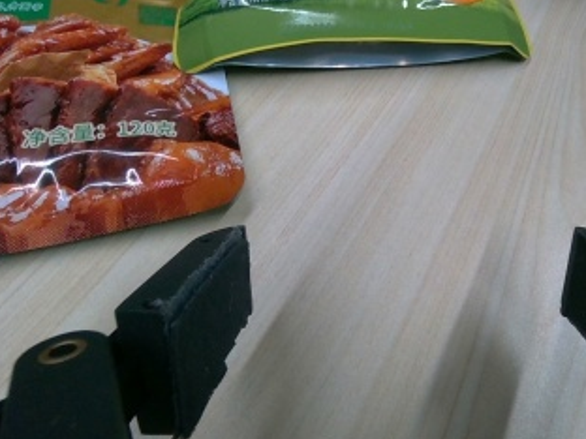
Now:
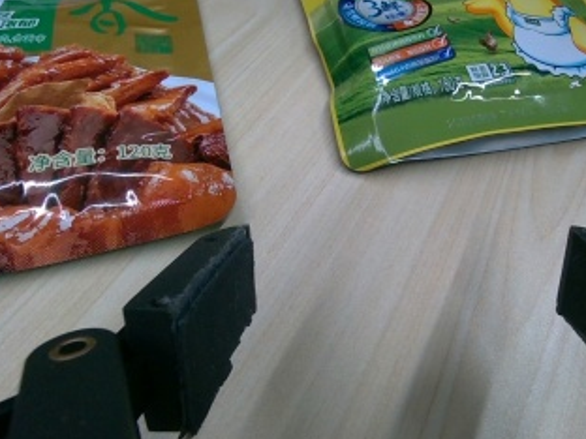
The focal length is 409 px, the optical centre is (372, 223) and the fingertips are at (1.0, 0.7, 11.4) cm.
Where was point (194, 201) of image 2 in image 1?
[199, 182]
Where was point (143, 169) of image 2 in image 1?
[146, 147]
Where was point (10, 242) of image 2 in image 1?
[2, 223]
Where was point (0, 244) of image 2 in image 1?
out of view
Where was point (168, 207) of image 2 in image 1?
[171, 188]
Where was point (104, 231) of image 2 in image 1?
[103, 213]
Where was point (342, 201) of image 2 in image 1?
[358, 184]
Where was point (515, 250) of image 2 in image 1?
[544, 239]
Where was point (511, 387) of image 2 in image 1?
[542, 387]
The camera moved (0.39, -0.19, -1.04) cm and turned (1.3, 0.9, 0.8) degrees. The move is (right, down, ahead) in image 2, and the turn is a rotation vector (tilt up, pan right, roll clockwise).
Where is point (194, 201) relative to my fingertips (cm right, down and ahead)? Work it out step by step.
Same point in image 1: (199, 182)
Lens distortion: small
Without the rotation = (199, 182) rotated by (-1.3, -0.9, -0.8) degrees = (191, 194)
Parallax in y = 194 - 201 = -7 px, too small to triangulate
Estimated depth ≈ 13.8 cm
Right of the camera = (x - centre x) · depth / focal length = (194 - 372) · 13.8 / 409 = -6.0 cm
Down from the camera = (y - centre y) · depth / focal length = (201 - 223) · 13.8 / 409 = -0.7 cm
Offset = (right, down, depth) - fingertips = (-6.0, -0.7, 13.8) - (1.0, 0.7, 11.4) = (-7.0, -1.4, 2.4) cm
Between the fingers? no
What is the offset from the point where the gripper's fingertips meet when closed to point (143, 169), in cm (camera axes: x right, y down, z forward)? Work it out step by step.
Same point in image 1: (146, 147)
Lens distortion: small
Without the rotation = (146, 147) rotated by (-1.3, -0.9, -0.8) degrees = (137, 159)
Parallax in y = 159 - 169 = -10 px
Pixels from centre = 159 - 223 = -64 px
Depth = (focal length · move down - pixels from centre · move ahead) / parallax = (409 · (-0.19) - (-64) · (-1.04)) / (-10) = (-77.71 - 66.56) / (-10) = -144.27 / (-10) = 14.4 cm
Right of the camera = (x - centre x) · depth / focal length = (143 - 372) · 14.4 / 409 = -8.1 cm
Down from the camera = (y - centre y) · depth / focal length = (169 - 223) · 14.4 / 409 = -1.9 cm
Offset = (right, down, depth) - fingertips = (-8.1, -1.9, 14.4) - (1.0, 0.7, 11.4) = (-9.1, -2.6, 3.0) cm
Between the fingers? no
